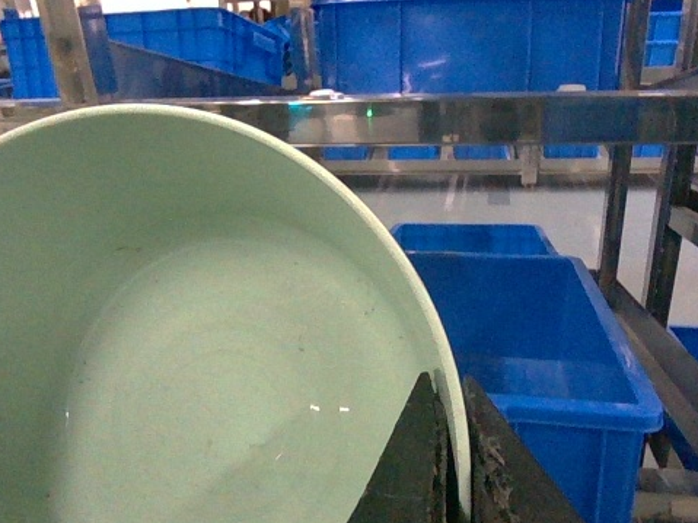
Query: How far back from the lens is the spot at pixel (31, 187)?
Result: 11.2 cm.
Query: Depth check: which is nearer the camera, the spot at pixel (676, 197) or the spot at pixel (193, 324)?
Result: The spot at pixel (193, 324).
Query: depth from camera for the spot at pixel (171, 209)
Result: 12.6 cm.
Query: Distance from camera to the spot at pixel (137, 348): does it exceed 34 cm? Answer yes or no.
Result: No.
